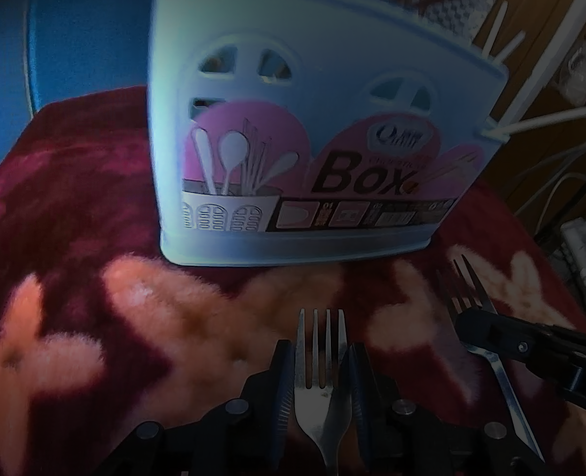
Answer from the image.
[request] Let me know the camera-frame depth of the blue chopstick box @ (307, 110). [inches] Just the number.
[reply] 4.1
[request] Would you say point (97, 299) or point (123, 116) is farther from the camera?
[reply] point (123, 116)
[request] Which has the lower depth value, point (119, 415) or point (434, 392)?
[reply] point (119, 415)
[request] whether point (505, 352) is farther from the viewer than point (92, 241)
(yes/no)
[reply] no
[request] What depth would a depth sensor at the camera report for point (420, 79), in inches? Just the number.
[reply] 3.9
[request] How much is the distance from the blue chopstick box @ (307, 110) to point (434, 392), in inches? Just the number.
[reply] 5.8
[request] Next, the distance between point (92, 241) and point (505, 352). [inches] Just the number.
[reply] 9.2
